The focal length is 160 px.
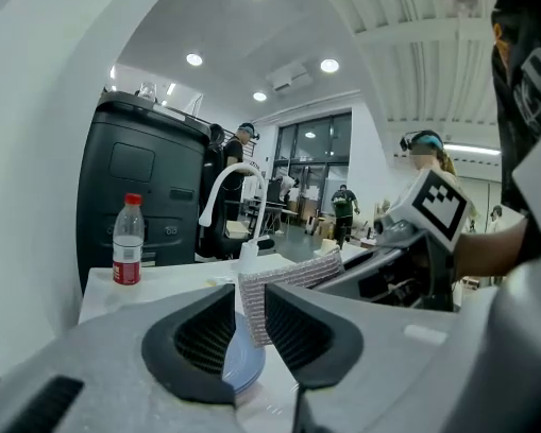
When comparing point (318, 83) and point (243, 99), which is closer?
point (318, 83)

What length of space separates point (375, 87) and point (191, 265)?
101.44 inches

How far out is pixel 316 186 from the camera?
5357 mm

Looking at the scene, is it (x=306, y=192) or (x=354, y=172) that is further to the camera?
(x=306, y=192)

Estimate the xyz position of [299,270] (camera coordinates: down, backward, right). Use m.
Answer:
(0.059, -0.173, 0.032)

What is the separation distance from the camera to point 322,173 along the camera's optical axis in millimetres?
5180

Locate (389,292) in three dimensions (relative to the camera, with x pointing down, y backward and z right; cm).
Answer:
(7.1, -12.8, 11.2)

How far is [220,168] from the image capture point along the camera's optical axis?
83.9 cm

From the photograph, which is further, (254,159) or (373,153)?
(254,159)

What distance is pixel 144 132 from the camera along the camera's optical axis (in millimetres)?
430

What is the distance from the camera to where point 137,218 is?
0.854 ft

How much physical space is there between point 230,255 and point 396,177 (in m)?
4.44

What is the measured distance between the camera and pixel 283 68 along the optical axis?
368.6 centimetres

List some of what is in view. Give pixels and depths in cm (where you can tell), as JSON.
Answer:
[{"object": "scrubber", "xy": [275, 279], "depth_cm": 17.0}, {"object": "plate", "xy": [241, 363]}]

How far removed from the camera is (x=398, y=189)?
352.5 cm

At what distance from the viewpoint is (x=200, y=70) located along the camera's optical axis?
3.62m

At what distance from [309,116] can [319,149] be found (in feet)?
3.99

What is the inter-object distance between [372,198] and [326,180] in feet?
5.47
